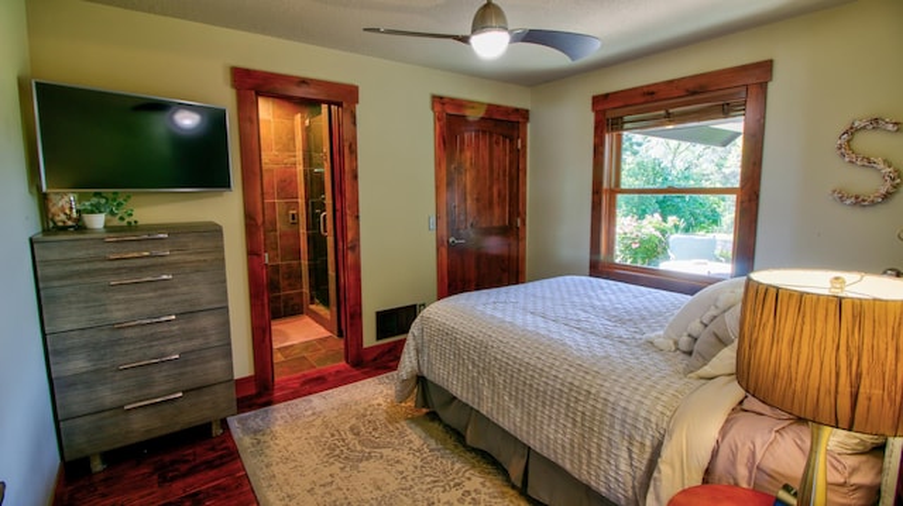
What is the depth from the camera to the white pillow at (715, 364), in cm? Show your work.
Edges: (691, 377), (736, 341)
Real size across the line of sight ≈ 20.2 cm
Size in pixels = √((736 - 691)² + (377 - 341)²) = 58 px
Focal length ≈ 450 px
Depth = focal length × real size / size in pixels = 450 × 20.2 / 58 = 156.7 cm
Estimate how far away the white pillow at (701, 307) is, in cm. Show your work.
Edges: (663, 336), (745, 277)
Real size across the line of sight ≈ 44.0 cm
Size in pixels = √((745 - 663)² + (336 - 277)²) = 101 px
Depth = focal length × real size / size in pixels = 450 × 44.0 / 101 = 196.0 cm
